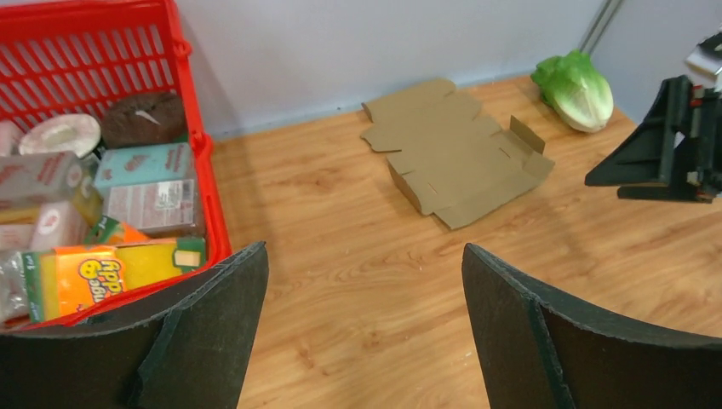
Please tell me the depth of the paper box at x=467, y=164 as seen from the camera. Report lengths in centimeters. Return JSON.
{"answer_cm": 67.4}

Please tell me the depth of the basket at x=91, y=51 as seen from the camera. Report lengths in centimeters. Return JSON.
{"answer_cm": 49.9}

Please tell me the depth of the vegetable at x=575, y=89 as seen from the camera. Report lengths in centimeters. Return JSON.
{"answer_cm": 70.0}

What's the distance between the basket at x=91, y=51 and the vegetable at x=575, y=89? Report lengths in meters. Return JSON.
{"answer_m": 0.802}

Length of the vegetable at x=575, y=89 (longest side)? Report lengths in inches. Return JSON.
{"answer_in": 6.7}

